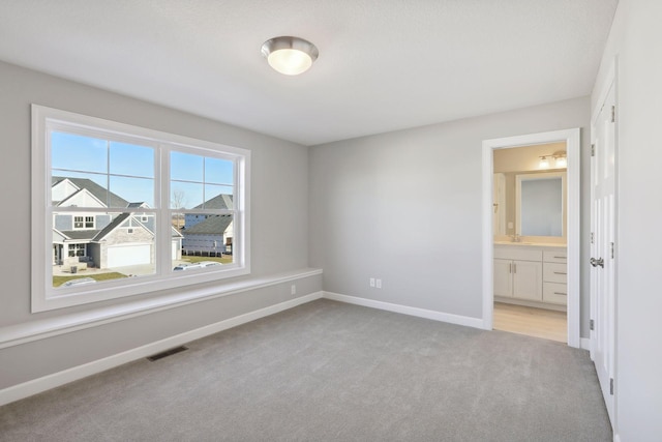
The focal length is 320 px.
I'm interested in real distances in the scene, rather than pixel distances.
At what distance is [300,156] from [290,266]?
5.77 feet

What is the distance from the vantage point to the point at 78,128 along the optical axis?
2871mm

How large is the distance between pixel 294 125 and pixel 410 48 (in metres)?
2.15

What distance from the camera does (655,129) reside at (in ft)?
3.78

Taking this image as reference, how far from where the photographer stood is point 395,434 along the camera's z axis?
1.93 metres

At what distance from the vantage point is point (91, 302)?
288 centimetres

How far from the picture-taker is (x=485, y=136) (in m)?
3.69

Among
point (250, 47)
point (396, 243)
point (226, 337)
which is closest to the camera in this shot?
point (250, 47)

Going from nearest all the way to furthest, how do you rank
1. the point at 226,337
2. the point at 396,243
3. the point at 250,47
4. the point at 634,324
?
the point at 634,324, the point at 250,47, the point at 226,337, the point at 396,243

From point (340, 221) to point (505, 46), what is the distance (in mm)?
3167

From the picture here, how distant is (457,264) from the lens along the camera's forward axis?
12.7 feet

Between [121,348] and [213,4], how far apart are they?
284 cm

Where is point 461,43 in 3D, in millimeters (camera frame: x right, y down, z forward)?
(891, -1205, 2176)

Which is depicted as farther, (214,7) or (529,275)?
(529,275)

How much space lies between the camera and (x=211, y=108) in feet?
11.3

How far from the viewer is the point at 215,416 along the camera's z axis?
211cm

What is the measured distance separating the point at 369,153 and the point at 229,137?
1934 mm

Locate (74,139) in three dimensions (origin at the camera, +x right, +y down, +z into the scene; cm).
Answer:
(-232, -74, 289)

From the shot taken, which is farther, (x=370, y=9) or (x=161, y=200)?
(x=161, y=200)

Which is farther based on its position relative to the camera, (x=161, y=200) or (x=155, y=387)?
(x=161, y=200)

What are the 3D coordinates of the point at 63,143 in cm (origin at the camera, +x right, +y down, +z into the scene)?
(-237, -69, 283)

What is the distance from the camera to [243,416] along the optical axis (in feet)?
6.91

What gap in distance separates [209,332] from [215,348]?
41 cm
